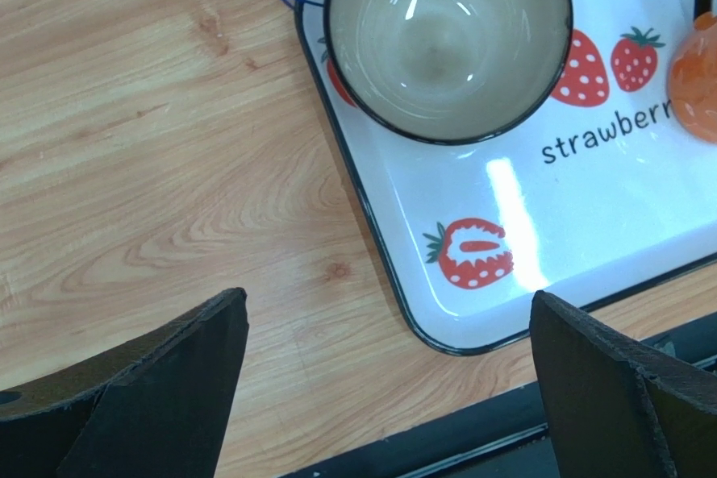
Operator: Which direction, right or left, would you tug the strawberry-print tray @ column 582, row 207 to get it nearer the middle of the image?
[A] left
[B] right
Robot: A
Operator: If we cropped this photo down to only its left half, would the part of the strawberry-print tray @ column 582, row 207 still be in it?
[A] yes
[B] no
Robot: B
